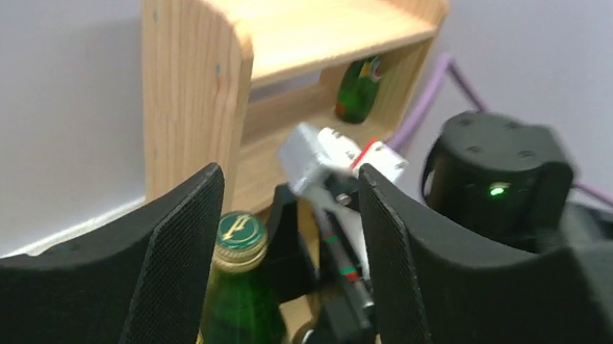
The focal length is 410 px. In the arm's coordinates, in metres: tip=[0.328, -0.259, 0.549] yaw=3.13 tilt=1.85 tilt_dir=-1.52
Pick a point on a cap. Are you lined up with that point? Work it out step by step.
Cap: pixel (241, 242)
Going straight down, the gripper lands at: (245, 339)
Offset right in the image ≈ -0.011 m
Offset up in the image ≈ 0.018 m
Image right, in the arm's axes = (cos(yaw), sin(yaw)) = (cos(3.13), sin(3.13)) = (-1.000, 0.012)
Image up, in the arm's axes = (-sin(yaw), cos(yaw)) = (-0.012, -1.000)
Move = offset right × image right + offset up × image up = -0.011 × (-1.000, 0.012) + 0.018 × (-0.012, -1.000) = (0.011, -0.018) m
New position = tip + move = (0.328, -0.259) + (0.011, -0.018) = (0.339, -0.277) m
Length of the move = √(0.011² + (-0.018)²) = 0.021 m
Lined up (within 0.02 m)? 0.021 ≥ 0.02, so no
